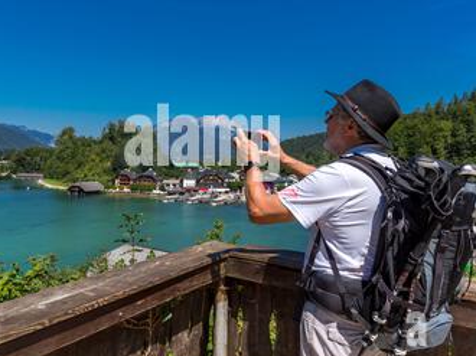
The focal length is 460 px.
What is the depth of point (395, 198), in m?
1.568
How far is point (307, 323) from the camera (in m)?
1.822
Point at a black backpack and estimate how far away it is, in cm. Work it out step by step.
Pixel: (407, 255)
Opposite edges: (361, 352), (442, 160)
Apparent span = sqrt((442 - 361)^2 + (352 - 160)^2) = 208 px
Real span ≈ 70.3 cm
Distance from the camera = focal length * real span / apparent span = 460 * 70.3 / 208 = 155.5 cm
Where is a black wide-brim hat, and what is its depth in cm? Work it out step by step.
Pixel: (371, 108)
Opposite edges: (349, 88), (390, 141)
Apparent span = sqrt((390 - 349)^2 + (141 - 88)^2) = 67 px
Real span ≈ 26.9 cm
Distance from the camera = focal length * real span / apparent span = 460 * 26.9 / 67 = 184.7 cm
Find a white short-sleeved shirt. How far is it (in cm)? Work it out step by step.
Pixel: (341, 212)
Opposite edges: (344, 276), (345, 154)
Apparent span = sqrt((345 - 344)^2 + (276 - 154)^2) = 122 px
Real span ≈ 44.2 cm
Distance from the camera = focal length * real span / apparent span = 460 * 44.2 / 122 = 166.7 cm
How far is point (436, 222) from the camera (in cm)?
147.8
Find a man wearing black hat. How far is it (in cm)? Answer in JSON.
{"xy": [332, 215], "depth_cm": 170.2}
